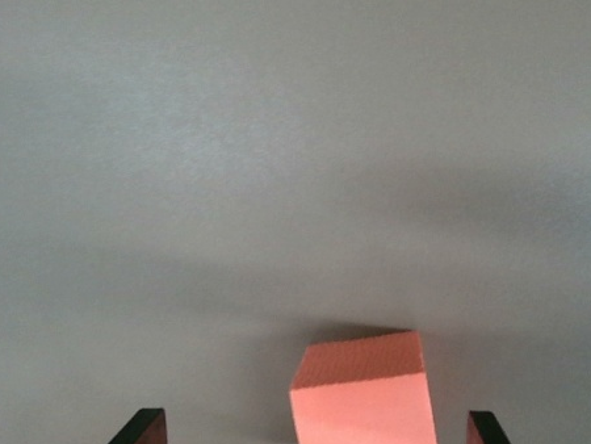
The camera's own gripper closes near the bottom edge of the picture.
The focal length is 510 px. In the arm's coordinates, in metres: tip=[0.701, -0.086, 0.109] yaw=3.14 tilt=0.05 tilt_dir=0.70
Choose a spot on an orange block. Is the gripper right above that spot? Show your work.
Orange block: at (364, 426)
Going straight down, the gripper lands at: (332, 365)
Gap right in the image ≈ 0.015 m
Gap up in the image ≈ -0.022 m
Image right, in the arm's axes = (cos(yaw), sin(yaw)) = (cos(3.14), sin(3.14)) = (-1.000, 0.002)
Image up, in the arm's axes = (-sin(yaw), cos(yaw)) = (-0.002, -1.000)
Move = gap right × image right + gap up × image up = 0.015 × (-1.000, 0.002) + (-0.022) × (-0.002, -1.000) = (-0.015, 0.022) m
New position = tip + move = (0.701, -0.086) + (-0.015, 0.022) = (0.686, -0.064) m
Distance to move = √((-0.015)² + 0.022²) = 0.027 m
Lined up (within 0.02 m)? 0.027 ≥ 0.02, so no
